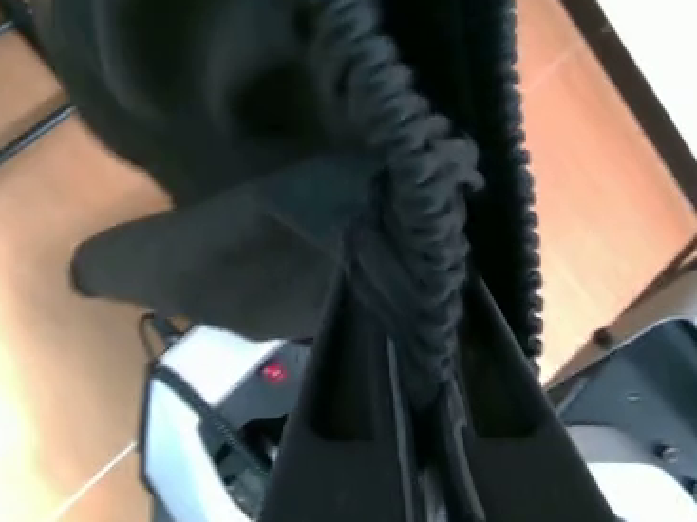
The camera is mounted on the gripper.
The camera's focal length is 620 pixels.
Of the surface at x=158, y=471 and the surface at x=696, y=300, the one farther from the camera is the surface at x=158, y=471.
Between the surface at x=568, y=82 and the surface at x=185, y=410, the one more in the foreground is the surface at x=185, y=410.
The distance between the lens and the surface at x=604, y=223 is 146.0 cm.
Of the surface at x=101, y=409 and the surface at x=585, y=316, the one with the larger depth is the surface at x=585, y=316.
